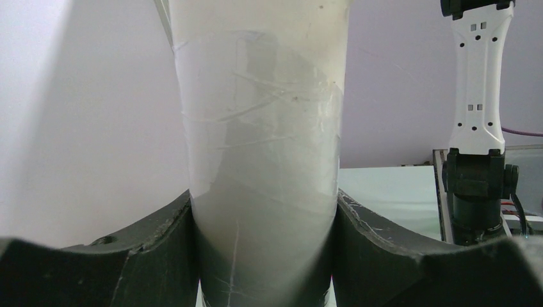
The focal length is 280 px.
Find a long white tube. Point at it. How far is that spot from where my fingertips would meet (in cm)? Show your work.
Where the fingertips would meet: pixel (268, 187), depth ≈ 14.9 cm
Long white tube: pixel (260, 48), depth ≈ 7.4 cm
Forward = object depth - fingertip depth = 7.4 - 14.9 = -7.5 cm
Right of the fingertips ≈ -0.1 cm
Down from the fingertips ≈ -4.6 cm
Straight-line distance = sqrt(forward^2 + right^2 + down^2) = sqrt((-7.5)^2 + (-0.1)^2 + (-4.6)^2) = 8.8 cm
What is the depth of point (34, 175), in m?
0.57
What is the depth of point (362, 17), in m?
0.67
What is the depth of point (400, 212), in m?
0.55
